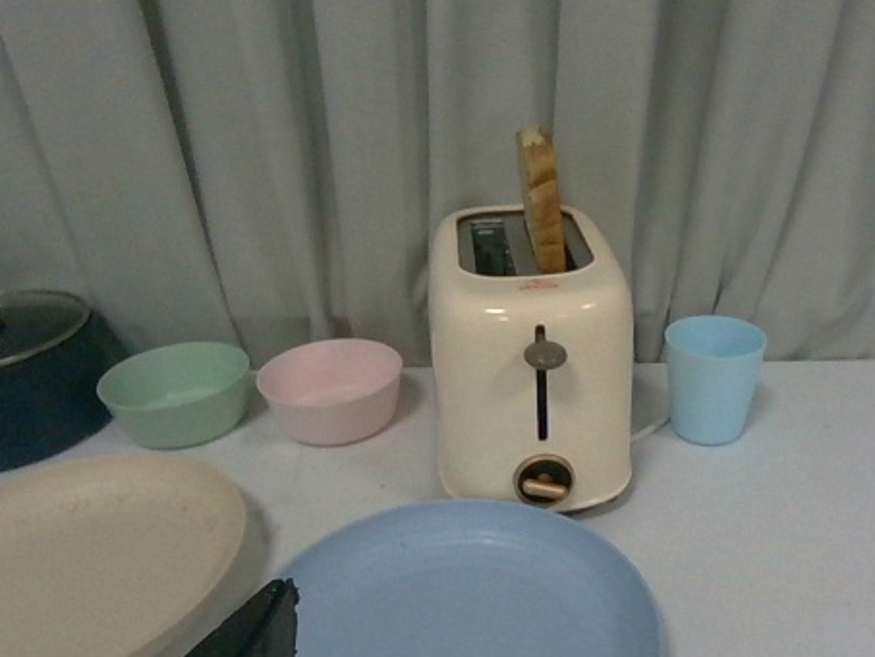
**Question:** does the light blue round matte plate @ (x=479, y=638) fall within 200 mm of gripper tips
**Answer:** no

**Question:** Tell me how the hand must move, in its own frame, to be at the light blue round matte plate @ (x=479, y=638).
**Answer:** left by 29 mm, down by 256 mm and forward by 234 mm

